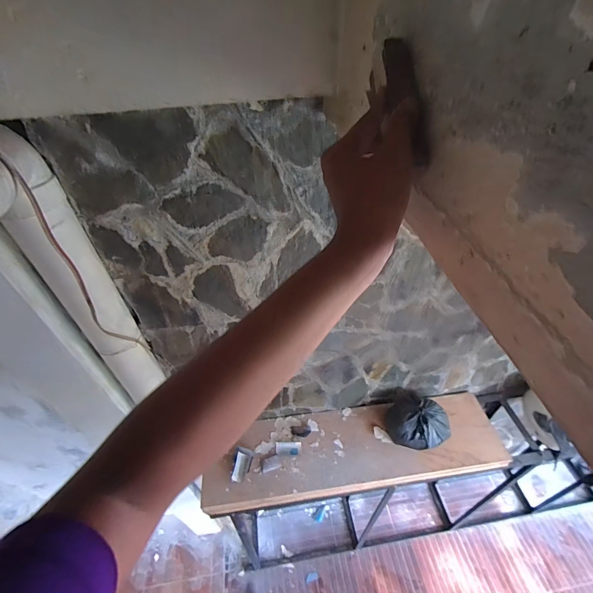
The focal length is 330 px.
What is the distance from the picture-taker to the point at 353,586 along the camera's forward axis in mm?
1949

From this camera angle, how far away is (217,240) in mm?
760

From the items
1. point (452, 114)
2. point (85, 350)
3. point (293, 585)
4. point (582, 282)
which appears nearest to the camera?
point (582, 282)

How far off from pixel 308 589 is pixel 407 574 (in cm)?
61.1

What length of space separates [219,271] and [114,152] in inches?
13.09

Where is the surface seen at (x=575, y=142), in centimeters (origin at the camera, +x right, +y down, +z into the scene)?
(12.6, -6.9, 14.7)

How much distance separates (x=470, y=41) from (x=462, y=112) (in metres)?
0.038

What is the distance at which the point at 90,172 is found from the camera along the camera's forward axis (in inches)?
24.42

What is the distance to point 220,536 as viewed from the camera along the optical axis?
2086mm

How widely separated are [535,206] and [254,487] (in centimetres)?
129.7

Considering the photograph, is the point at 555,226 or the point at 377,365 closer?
the point at 555,226

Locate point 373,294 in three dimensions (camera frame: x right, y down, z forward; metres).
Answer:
(0.225, -0.006, 0.953)

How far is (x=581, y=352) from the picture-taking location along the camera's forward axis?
15.5 cm

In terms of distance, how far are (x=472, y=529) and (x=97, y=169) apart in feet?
9.258

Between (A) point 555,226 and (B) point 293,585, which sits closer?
(A) point 555,226

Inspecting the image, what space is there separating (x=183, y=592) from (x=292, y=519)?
2.409 feet

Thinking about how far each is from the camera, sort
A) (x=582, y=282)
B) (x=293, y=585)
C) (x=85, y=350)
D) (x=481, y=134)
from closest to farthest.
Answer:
(x=582, y=282) < (x=481, y=134) < (x=85, y=350) < (x=293, y=585)

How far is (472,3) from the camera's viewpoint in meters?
0.196

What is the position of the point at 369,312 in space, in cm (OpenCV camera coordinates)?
(22.5, 4.9, 100.9)

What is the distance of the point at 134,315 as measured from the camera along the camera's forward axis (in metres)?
0.886

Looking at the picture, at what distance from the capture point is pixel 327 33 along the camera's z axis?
1.444ft

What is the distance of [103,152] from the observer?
600 millimetres

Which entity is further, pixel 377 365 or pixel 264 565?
pixel 264 565
